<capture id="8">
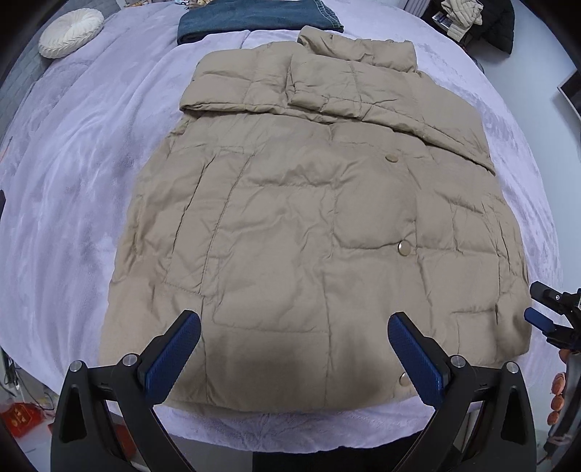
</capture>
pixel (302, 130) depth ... 21.5cm
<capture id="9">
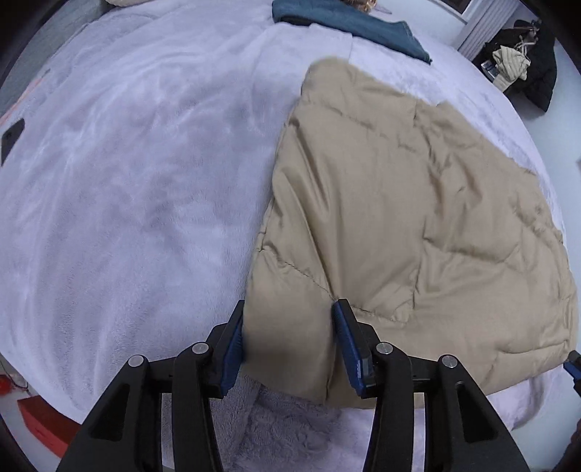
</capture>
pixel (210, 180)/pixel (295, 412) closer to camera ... pixel (295, 412)
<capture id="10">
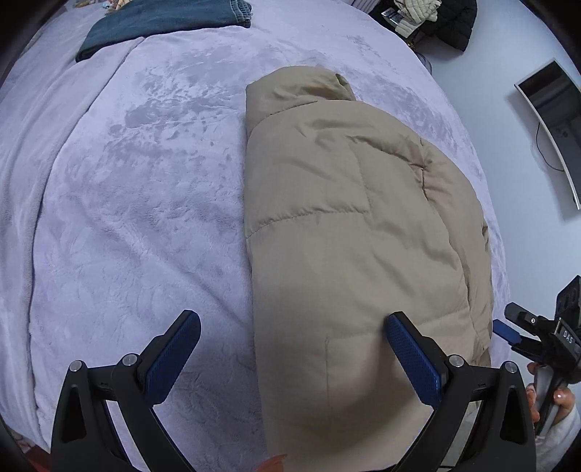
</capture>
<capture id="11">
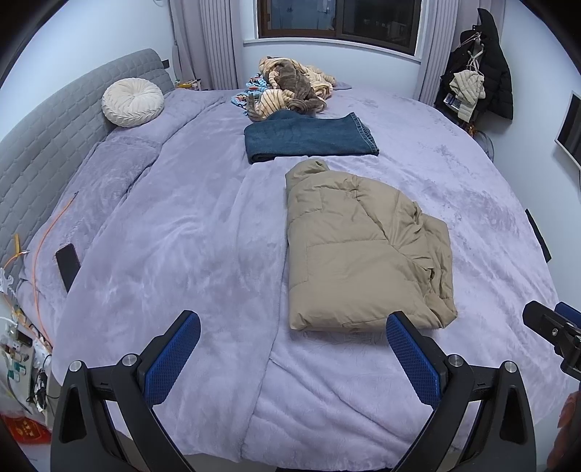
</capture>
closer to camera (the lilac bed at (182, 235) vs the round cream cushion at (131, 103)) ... the lilac bed
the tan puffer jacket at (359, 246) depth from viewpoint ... 34.6cm
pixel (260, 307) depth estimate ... 34.7cm
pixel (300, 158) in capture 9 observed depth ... 11.6cm
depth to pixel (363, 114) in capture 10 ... 15.5cm
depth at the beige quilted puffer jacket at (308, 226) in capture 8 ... 18.0cm
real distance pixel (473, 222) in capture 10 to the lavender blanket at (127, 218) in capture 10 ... 32.0cm
